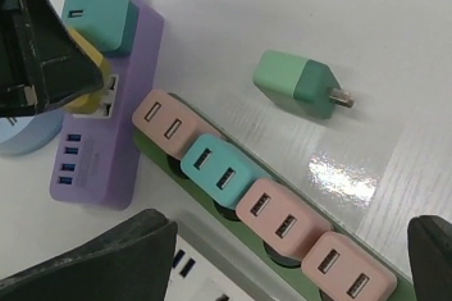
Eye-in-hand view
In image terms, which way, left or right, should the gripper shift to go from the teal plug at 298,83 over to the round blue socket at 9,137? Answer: left
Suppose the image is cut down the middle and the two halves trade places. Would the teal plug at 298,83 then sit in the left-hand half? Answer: yes
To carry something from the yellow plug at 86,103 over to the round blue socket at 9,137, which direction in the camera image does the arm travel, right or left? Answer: left
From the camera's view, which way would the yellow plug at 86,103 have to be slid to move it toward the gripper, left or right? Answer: right
